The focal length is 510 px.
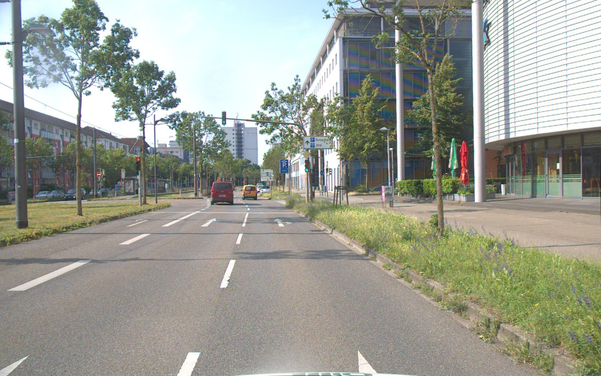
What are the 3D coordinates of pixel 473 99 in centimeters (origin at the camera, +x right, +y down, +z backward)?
(968, -468, -2906)

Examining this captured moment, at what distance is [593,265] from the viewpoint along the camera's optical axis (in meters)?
7.56

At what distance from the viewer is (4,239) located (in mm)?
13422

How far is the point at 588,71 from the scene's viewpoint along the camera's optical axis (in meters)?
23.9

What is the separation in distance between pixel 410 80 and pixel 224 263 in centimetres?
5676

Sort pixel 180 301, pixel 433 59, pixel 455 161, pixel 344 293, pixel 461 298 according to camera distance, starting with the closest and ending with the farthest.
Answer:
pixel 461 298
pixel 180 301
pixel 344 293
pixel 433 59
pixel 455 161

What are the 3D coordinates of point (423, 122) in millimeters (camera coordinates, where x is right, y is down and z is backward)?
(14207, -7191, -60741)

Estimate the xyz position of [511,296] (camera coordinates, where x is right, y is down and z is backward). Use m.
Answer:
(2.26, 1.17, -5.56)

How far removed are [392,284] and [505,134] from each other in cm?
2431

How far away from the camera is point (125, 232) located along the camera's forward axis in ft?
57.5

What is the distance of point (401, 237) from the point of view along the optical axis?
11.5 metres

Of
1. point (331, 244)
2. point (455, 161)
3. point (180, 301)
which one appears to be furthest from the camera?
point (455, 161)

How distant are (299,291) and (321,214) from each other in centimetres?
1400

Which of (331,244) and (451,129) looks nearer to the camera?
(331,244)

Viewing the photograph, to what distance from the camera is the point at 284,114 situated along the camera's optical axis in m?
34.3

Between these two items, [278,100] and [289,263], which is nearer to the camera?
[289,263]

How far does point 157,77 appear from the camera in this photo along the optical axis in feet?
121

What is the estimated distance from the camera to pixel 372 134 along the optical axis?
5550 centimetres

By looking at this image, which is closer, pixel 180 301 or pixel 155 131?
pixel 180 301

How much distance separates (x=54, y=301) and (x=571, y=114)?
81.0ft

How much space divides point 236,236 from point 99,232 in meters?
4.96

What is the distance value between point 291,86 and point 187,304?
30.5m

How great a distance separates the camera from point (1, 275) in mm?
8720
